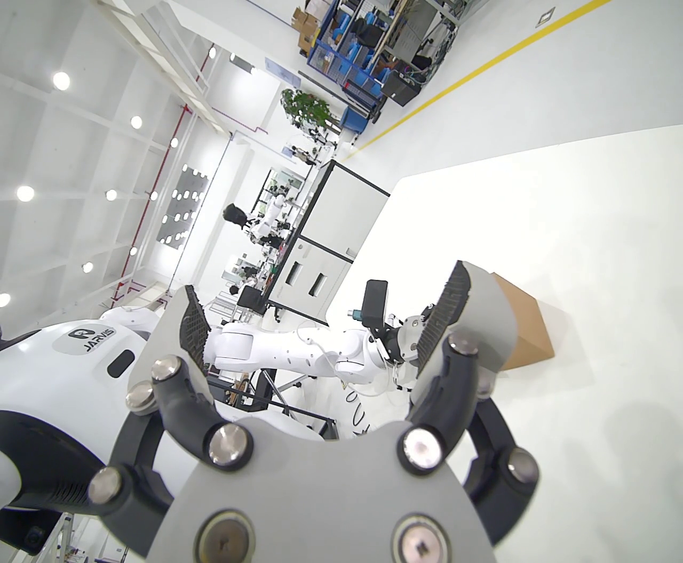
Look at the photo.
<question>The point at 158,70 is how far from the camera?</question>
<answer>4.15 m</answer>
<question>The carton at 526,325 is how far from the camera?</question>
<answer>0.29 m</answer>
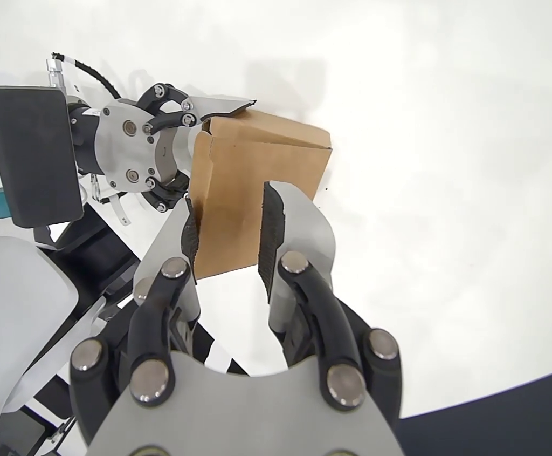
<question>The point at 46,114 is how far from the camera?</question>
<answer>0.11 m</answer>
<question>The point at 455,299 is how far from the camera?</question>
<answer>0.29 m</answer>
